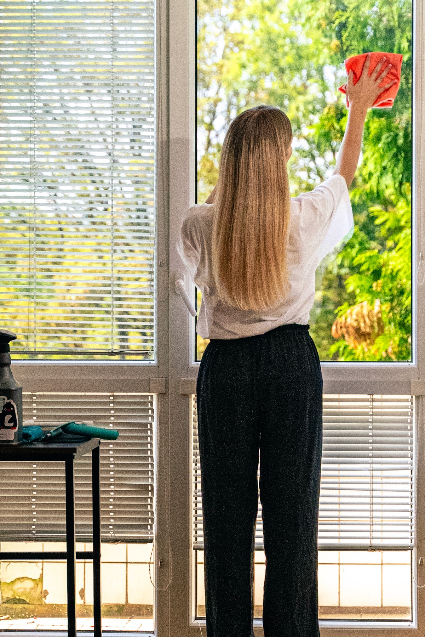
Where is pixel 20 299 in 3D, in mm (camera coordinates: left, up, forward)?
(613, 60, 3499)

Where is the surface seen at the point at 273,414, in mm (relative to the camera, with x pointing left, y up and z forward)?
(-172, -269, 3023)

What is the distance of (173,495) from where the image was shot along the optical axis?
342cm

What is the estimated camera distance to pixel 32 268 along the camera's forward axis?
3494mm

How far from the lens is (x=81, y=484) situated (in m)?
3.45

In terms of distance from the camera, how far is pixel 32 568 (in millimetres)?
3468

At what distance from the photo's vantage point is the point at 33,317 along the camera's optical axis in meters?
3.49

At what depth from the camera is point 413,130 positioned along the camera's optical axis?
3408 millimetres

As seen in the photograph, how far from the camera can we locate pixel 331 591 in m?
3.41

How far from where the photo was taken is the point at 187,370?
135 inches

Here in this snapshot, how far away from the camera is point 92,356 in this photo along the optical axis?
348 centimetres

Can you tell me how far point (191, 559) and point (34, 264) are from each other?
1.07 m

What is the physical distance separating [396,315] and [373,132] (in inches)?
23.0

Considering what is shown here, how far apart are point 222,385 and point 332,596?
0.87 metres

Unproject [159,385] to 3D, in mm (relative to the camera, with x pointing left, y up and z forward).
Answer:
(169, -213, 3438)

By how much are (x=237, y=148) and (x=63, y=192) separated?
720mm

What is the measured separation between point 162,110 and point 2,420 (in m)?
1.18

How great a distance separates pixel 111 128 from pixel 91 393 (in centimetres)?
84
